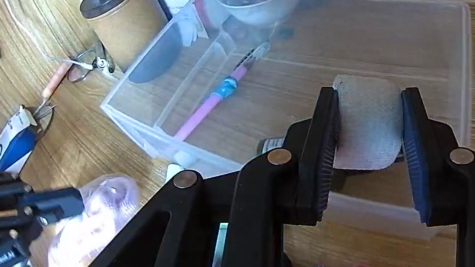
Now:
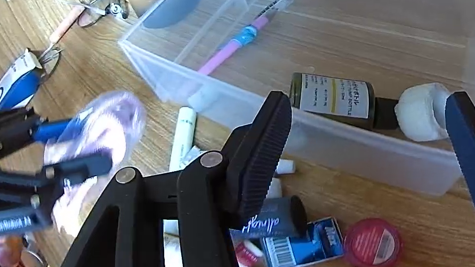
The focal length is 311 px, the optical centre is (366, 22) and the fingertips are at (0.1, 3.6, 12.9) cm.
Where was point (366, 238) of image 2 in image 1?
out of view
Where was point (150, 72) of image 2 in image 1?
[136, 132]
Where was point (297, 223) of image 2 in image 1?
out of view
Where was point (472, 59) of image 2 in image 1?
[454, 92]
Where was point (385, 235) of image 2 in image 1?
out of view
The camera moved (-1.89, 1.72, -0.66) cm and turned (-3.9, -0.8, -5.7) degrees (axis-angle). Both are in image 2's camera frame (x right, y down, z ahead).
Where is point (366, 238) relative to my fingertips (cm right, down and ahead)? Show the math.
Same point in image 1: out of view, so can't triangulate
Estimated depth ≈ 14.9 cm
Right of the camera ≈ 0.0 cm
Down from the camera ≈ 12.6 cm
From the fingertips = (right, down, depth) − fingertips = (0.0, 12.6, 14.9) − (0.1, 3.6, 12.9) = (-0.1, 9.0, 2.0) cm
Between the fingers? no
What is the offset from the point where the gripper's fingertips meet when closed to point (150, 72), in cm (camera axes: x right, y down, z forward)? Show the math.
Same point in image 1: (136, 132)
Lens distortion: too large to triangulate
Estimated depth ≈ 19.7 cm
Right of the camera ≈ -16.8 cm
Down from the camera ≈ 3.9 cm
From the fingertips = (right, down, depth) − fingertips = (-16.8, 3.9, 19.7) − (0.1, 3.6, 12.9) = (-16.9, 0.3, 6.8) cm
Between the fingers? no
